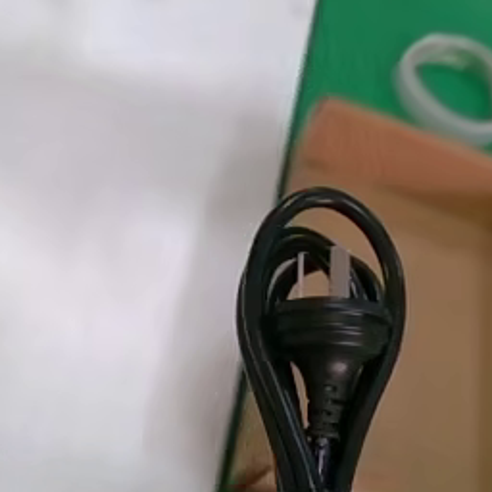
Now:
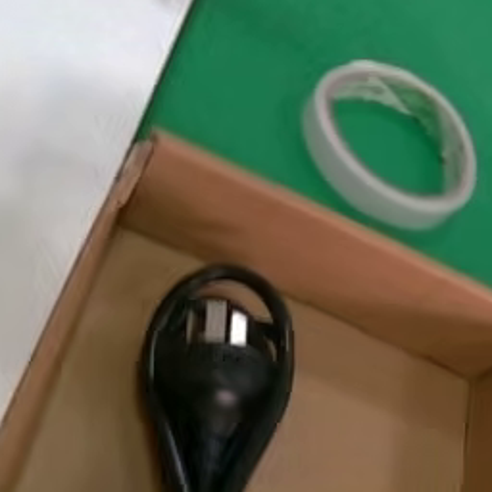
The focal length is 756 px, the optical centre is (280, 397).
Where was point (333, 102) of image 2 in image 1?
[414, 67]
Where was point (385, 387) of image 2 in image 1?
[469, 246]
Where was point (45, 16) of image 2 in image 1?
[230, 35]
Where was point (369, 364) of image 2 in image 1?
[458, 233]
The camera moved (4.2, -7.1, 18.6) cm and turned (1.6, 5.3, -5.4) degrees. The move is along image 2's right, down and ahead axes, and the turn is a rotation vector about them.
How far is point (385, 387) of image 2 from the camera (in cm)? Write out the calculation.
Match in image 1: (469, 246)
Lens distortion: small
With the camera's turn undone = (469, 246) rotated by (-1.6, -5.3, 5.4) degrees = (408, 285)
Disparity in y = 285 - 387 = -102 px
Pixels from centre = 285 - 397 = -112 px
Depth = (focal length × move down - pixels from centre × move ahead) / disparity = (756 × (-7.1) - (-112) × 18.6) / (-102) = (-5367.6 - (-2083.2)) / (-102) = -3284.4 / (-102) = 32.2 cm
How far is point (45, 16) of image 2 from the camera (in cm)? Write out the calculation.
Match in image 1: (230, 35)
Lens distortion: small
With the camera's turn undone = (230, 35) rotated by (-1.6, -5.3, 5.4) degrees = (194, 51)
Disparity in x = 194 - 45 = 149 px
Pixels from centre = 194 - 280 = -86 px
Depth = (focal length × move right - pixels from centre × move ahead) / disparity = (756 × 4.2 - (-86) × 18.6) / 149 = (3175.2 - (-1599.6)) / 149 = 4774.8 / 149 = 32.0 cm
